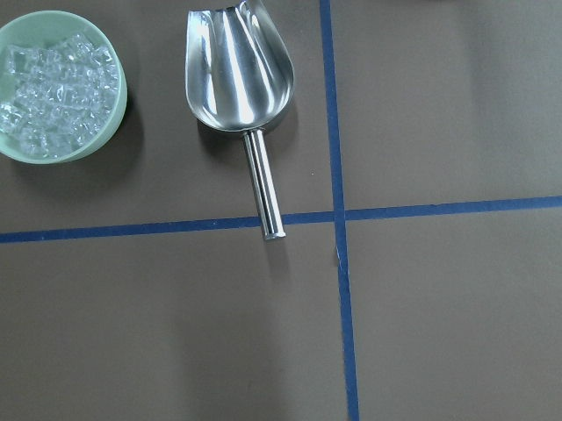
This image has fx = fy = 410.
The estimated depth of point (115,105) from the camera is 343 mm.
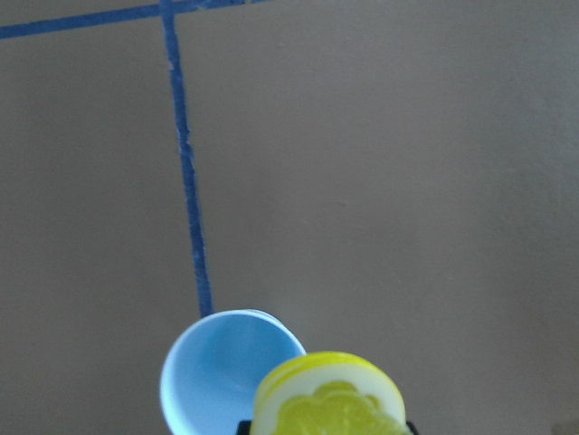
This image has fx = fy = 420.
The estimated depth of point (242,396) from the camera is 273 mm.
